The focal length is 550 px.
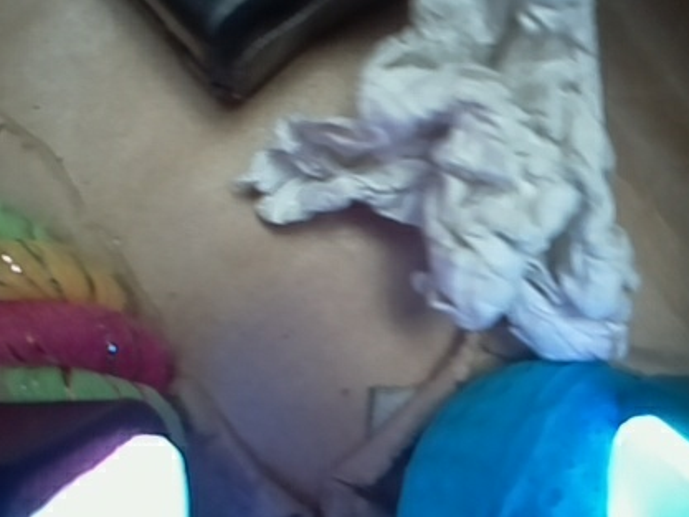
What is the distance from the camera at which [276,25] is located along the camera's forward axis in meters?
0.064

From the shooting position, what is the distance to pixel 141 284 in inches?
3.09

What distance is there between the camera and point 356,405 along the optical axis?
80mm

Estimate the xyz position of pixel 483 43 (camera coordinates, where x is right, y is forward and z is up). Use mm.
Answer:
(15, 58, 23)

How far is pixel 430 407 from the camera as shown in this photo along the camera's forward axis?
0.257 feet

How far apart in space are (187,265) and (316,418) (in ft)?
0.095

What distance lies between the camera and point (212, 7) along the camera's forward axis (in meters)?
0.061

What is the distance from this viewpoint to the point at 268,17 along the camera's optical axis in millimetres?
62

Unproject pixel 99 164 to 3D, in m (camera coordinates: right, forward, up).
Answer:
(-0.035, 0.079, 0.014)

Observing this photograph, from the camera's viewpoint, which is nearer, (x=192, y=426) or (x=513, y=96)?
(x=513, y=96)

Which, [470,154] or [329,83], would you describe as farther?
[329,83]

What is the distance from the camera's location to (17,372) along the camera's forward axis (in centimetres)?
6.7

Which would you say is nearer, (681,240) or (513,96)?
(513,96)

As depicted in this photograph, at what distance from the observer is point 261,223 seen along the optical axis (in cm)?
8.1

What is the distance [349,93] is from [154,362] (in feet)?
0.156

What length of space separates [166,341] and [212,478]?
0.066 ft

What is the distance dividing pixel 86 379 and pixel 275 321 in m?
0.026

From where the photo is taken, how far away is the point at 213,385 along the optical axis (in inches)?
3.09

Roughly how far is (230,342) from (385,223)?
0.094 feet

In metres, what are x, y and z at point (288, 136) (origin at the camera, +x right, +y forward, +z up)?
(-0.007, 0.068, 0.015)

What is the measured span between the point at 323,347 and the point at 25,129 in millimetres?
53
